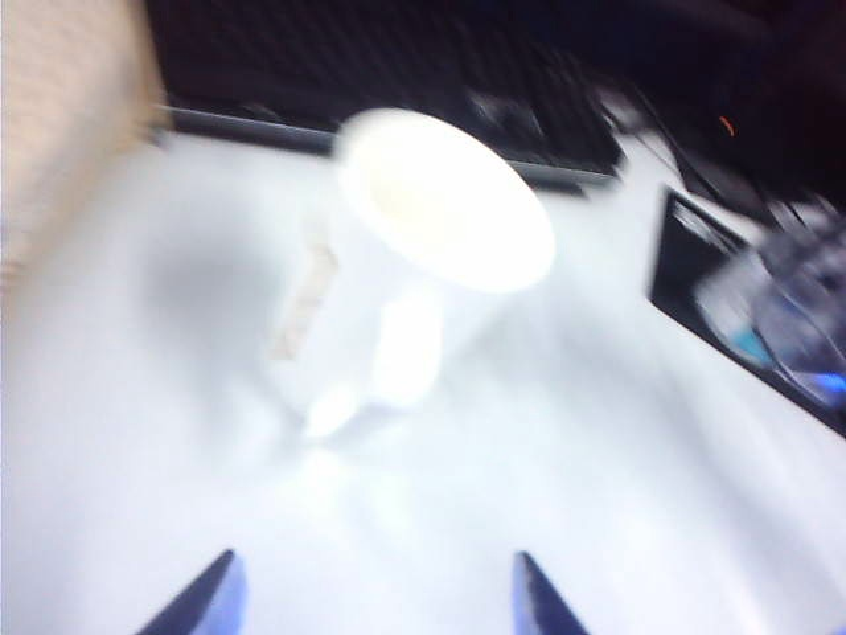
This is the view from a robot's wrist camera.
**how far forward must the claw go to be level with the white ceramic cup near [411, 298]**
Approximately 108 millimeters.

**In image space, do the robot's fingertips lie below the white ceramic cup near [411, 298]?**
Yes.

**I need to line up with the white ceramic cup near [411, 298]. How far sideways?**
1 millimeter right.

